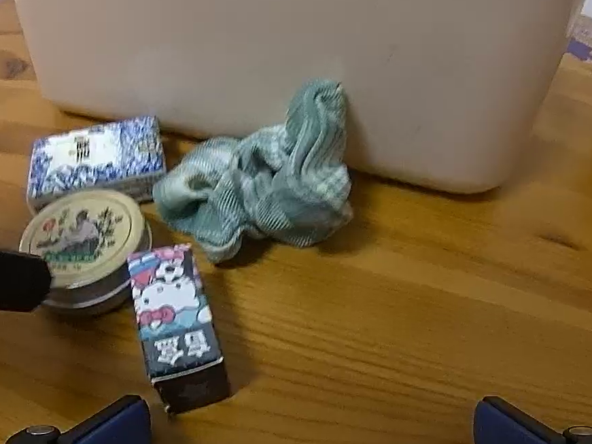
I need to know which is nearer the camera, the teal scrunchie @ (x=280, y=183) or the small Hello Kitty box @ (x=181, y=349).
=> the small Hello Kitty box
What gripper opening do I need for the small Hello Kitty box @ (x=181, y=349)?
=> 23 mm
